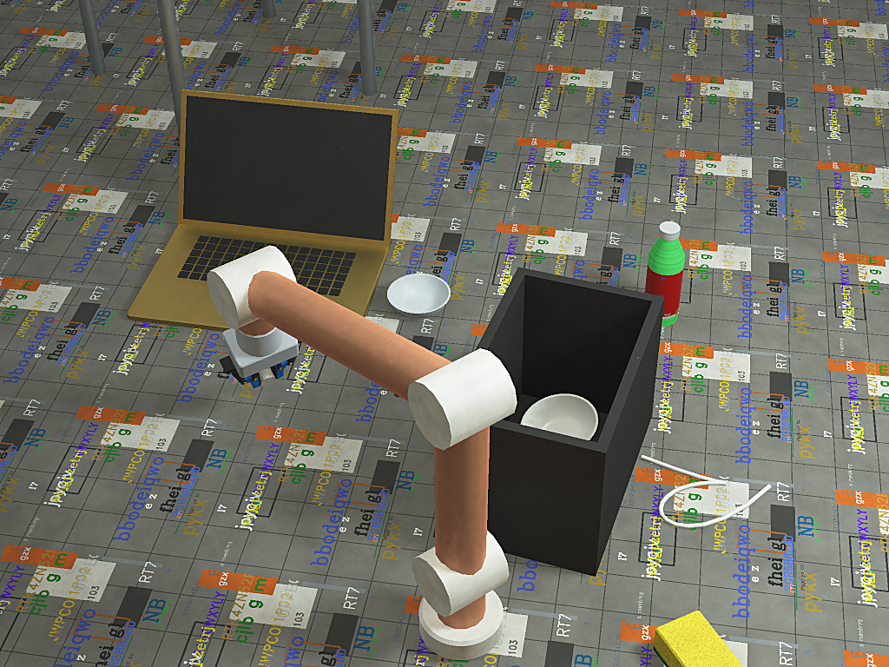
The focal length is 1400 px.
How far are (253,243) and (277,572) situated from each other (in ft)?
2.236

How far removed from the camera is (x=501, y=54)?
274.8 centimetres

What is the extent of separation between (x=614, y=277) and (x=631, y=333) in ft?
1.172

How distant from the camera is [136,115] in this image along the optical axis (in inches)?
102.20

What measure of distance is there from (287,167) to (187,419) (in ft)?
1.617

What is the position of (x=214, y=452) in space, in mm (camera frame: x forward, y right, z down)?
(1928, -317, 163)

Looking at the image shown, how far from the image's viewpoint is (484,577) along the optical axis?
1.597 metres

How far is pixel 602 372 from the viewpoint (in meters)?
1.923

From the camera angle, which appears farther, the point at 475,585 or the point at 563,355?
the point at 563,355

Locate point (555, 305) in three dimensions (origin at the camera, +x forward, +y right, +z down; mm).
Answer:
(1877, 148, -38)

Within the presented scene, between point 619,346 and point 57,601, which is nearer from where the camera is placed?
point 57,601

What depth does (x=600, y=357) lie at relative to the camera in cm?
190.8

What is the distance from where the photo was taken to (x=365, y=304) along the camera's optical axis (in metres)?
2.148

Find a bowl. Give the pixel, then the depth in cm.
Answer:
(418, 294), 217.5 cm

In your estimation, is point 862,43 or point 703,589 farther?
point 862,43

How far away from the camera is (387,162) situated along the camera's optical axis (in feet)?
7.301

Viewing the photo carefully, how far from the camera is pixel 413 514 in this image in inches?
72.25

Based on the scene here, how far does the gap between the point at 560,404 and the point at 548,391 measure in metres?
0.115
